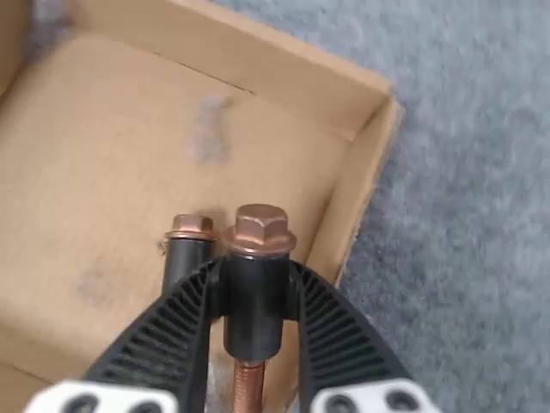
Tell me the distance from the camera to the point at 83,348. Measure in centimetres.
15.2

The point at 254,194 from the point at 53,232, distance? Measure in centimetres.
8.7

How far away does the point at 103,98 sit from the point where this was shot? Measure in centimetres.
18.3

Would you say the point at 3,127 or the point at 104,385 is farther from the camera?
point at 3,127

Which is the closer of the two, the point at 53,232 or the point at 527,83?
point at 53,232

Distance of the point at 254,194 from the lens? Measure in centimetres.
17.5

